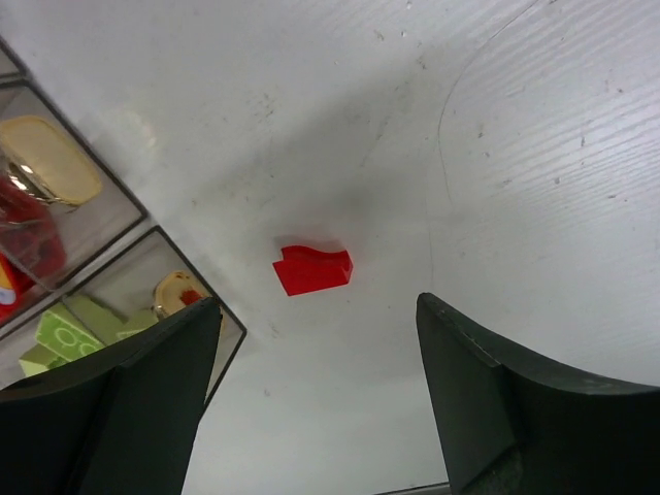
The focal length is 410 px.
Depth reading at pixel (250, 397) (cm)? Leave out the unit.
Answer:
26.6
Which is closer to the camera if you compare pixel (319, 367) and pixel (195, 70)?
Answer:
pixel (195, 70)
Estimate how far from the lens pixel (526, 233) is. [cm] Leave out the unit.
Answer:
17.5
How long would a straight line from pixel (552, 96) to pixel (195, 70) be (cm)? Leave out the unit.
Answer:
14.1
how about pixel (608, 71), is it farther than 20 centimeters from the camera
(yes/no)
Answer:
No
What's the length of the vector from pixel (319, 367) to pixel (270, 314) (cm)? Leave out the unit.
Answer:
4.5
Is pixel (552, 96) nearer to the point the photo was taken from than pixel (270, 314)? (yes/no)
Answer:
Yes
